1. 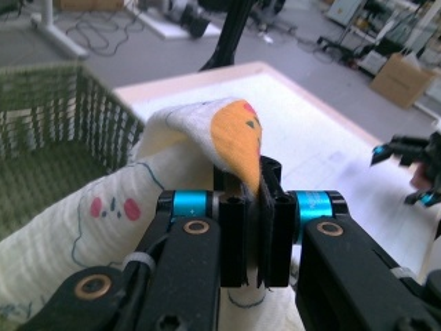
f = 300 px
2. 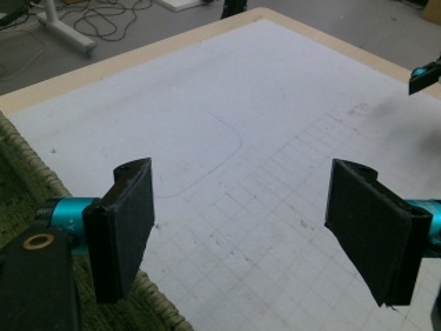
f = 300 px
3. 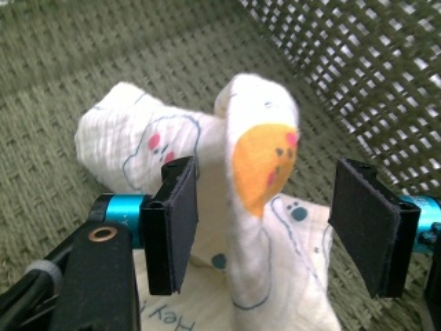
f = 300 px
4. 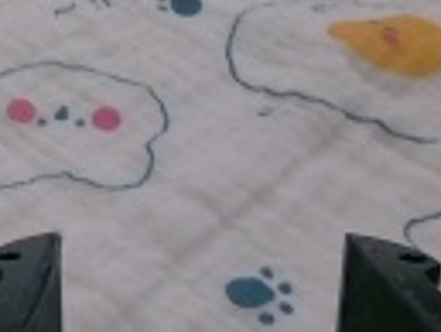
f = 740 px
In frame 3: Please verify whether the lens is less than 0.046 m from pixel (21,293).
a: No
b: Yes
a

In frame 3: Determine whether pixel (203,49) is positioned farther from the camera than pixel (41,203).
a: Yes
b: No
a

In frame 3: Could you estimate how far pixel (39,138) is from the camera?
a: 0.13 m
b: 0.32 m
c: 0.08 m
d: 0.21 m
d

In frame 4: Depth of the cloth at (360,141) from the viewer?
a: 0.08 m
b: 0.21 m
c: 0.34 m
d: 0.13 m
b

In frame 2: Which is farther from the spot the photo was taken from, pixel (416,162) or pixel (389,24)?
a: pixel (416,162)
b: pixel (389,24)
b

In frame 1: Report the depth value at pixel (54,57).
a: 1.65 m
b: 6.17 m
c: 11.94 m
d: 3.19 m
a

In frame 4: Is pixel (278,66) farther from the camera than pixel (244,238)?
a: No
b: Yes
b

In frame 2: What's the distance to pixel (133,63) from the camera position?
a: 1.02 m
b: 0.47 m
b

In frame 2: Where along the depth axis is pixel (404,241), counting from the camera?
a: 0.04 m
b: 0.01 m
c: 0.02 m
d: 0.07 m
d

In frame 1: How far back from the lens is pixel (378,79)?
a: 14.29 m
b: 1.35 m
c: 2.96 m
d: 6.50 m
c

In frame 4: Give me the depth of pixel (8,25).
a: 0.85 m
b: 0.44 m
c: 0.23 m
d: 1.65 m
c

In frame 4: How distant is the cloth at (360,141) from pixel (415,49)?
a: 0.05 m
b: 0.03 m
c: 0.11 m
a

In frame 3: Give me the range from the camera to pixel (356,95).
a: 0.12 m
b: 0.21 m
b

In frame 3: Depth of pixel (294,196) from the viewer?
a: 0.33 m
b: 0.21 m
b

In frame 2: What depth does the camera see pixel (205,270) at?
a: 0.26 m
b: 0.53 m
a

